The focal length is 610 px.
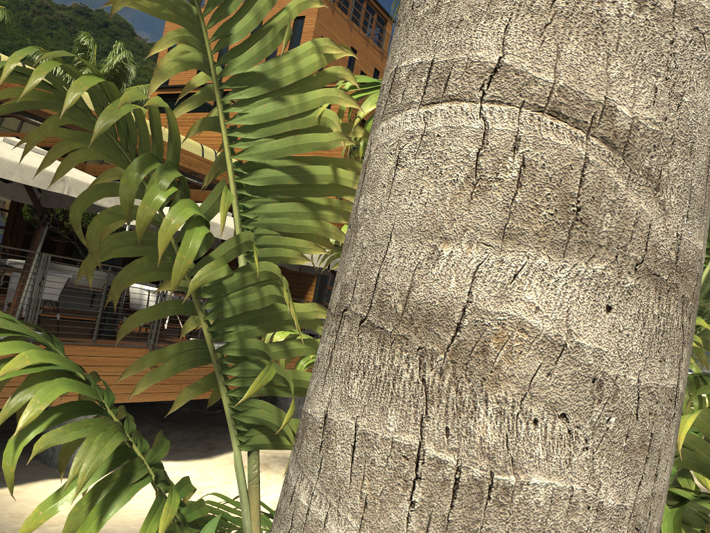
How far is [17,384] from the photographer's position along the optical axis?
6659 millimetres

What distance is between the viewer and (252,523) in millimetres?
2077

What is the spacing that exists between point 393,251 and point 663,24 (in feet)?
1.09

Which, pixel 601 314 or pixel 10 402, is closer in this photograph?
pixel 601 314

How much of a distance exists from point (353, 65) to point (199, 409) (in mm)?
22698

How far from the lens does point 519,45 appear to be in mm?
583

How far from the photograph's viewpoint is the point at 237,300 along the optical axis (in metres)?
1.96

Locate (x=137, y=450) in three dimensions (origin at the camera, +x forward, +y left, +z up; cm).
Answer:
(211, 75, -67)

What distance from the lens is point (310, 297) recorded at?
1604 centimetres

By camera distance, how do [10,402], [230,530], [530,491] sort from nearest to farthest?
1. [530,491]
2. [10,402]
3. [230,530]

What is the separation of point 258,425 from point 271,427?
8cm

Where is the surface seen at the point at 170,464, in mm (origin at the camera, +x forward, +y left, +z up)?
(9047, 2719, -3086)

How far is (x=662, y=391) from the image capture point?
56cm

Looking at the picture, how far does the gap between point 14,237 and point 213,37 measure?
54.7 ft

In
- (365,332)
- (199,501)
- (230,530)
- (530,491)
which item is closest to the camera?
(530,491)

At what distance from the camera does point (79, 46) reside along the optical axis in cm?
3536

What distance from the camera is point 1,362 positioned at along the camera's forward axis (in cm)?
191

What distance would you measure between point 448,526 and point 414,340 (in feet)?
0.52

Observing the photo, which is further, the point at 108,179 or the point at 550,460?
the point at 108,179

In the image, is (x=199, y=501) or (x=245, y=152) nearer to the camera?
(x=245, y=152)

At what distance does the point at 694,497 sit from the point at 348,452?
130 cm

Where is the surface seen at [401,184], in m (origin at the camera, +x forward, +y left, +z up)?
(0.62, -0.05, 0.07)

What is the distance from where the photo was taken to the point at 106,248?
2093 mm
